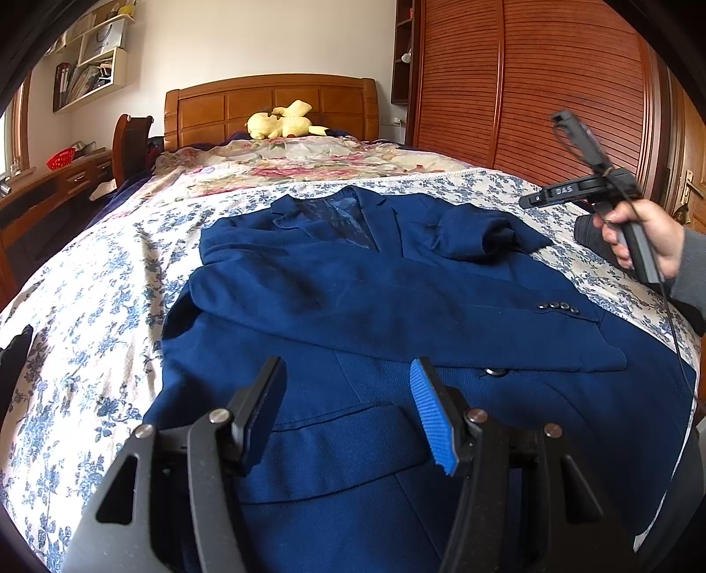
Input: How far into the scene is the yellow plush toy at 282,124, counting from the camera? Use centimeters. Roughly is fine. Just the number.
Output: 135
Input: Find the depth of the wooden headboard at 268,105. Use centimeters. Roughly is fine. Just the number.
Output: 140
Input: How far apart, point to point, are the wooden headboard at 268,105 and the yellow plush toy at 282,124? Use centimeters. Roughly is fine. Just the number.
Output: 26
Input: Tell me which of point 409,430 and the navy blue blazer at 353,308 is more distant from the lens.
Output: navy blue blazer at 353,308
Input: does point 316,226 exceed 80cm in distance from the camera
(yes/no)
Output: No
